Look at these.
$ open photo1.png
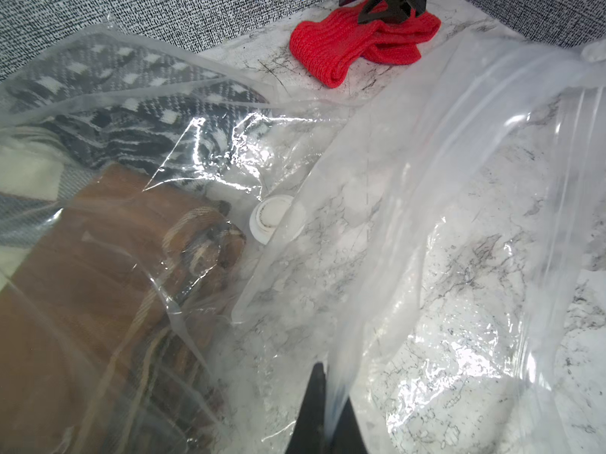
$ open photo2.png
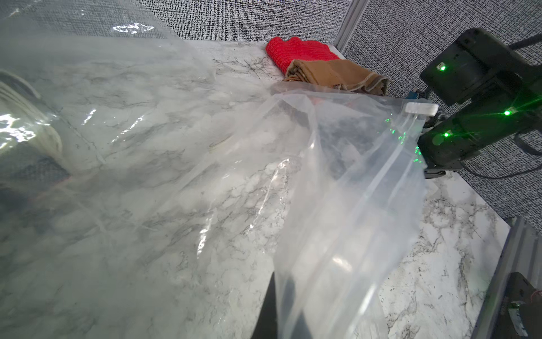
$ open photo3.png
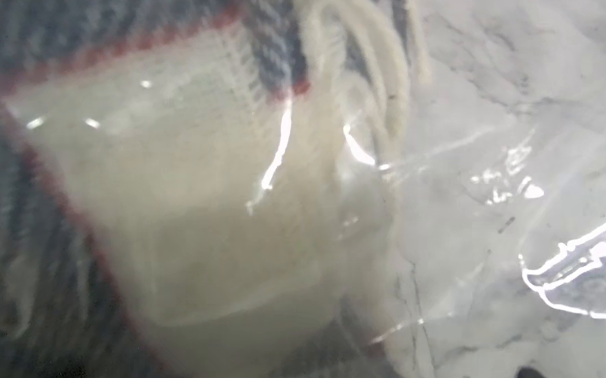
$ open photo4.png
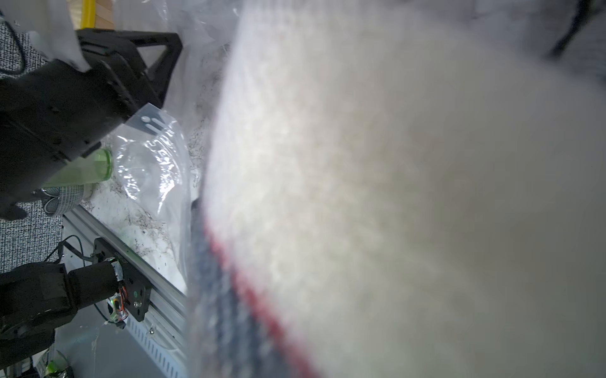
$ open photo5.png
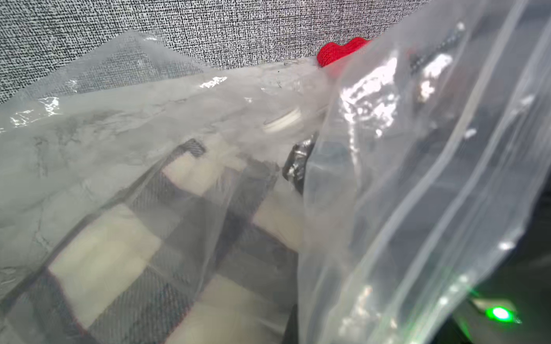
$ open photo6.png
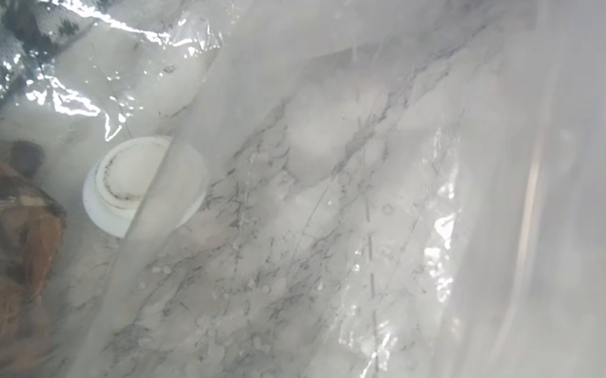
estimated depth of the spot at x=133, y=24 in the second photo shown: 36.9 cm
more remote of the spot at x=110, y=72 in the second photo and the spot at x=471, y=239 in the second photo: the spot at x=471, y=239 in the second photo
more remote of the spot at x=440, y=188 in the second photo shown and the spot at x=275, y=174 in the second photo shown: the spot at x=440, y=188 in the second photo shown
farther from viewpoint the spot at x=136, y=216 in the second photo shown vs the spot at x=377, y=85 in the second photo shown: the spot at x=377, y=85 in the second photo shown
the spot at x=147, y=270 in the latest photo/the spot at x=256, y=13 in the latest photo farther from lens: the spot at x=256, y=13 in the latest photo
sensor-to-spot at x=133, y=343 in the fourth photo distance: 38.7 cm
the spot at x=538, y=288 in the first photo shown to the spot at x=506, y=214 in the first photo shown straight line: 7.8 cm
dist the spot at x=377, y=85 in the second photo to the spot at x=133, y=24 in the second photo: 53.4 cm
